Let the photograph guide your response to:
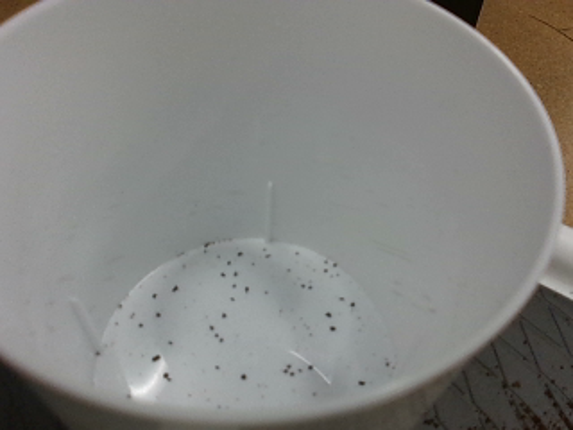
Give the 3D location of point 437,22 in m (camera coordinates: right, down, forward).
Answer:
(0.022, -0.030, 0.087)

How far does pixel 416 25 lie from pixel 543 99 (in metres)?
0.482

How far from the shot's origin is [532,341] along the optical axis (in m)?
0.140

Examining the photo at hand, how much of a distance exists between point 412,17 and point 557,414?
0.097 meters

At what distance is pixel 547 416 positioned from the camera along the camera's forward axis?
12.8 cm

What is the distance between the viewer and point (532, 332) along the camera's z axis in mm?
142

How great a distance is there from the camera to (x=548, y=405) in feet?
0.425

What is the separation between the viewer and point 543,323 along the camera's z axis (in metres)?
0.144

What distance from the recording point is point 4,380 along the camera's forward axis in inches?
4.92

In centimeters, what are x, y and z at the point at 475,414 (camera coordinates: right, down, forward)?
(4.1, 4.6, 12.7)

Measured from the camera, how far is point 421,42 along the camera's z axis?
0.091m

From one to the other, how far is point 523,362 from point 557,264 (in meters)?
0.030

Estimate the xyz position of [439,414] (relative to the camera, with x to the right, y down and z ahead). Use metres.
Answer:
(0.033, 0.046, 0.126)

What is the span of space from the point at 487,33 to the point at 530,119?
22.44 inches

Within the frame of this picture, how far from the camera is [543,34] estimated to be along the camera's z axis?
59.5 cm

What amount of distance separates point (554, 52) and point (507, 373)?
53.0cm

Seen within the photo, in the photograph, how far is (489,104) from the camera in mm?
86
